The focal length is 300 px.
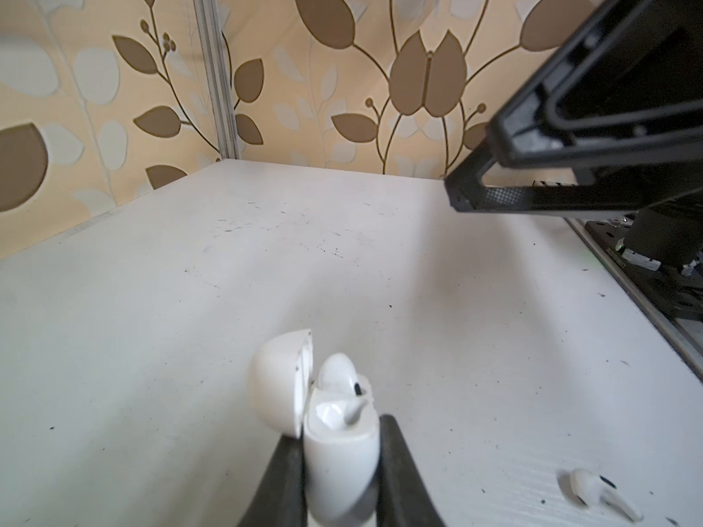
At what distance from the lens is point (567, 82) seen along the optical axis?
0.081m

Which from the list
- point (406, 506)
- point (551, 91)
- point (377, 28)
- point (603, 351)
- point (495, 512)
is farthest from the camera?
point (377, 28)

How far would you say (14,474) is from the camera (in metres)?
0.167

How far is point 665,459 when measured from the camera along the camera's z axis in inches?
7.54

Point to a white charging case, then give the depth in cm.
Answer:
[341,457], 7.2 cm

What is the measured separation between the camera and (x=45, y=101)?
38.9 centimetres

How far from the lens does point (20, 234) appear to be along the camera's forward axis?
0.381m

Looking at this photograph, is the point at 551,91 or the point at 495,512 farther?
the point at 495,512

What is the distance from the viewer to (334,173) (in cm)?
64.5

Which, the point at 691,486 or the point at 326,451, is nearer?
the point at 326,451

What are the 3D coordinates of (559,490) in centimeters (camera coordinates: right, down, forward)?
(11.9, 12.2, 17.5)

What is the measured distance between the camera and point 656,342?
272 millimetres

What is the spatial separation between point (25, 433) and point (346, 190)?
48.3cm

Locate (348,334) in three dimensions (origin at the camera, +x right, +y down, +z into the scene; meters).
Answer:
(-0.003, 0.059, 0.266)

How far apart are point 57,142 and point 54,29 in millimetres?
137

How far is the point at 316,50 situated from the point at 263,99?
166 mm

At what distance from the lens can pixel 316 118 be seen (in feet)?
2.281

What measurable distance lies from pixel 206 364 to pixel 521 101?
25.0 cm
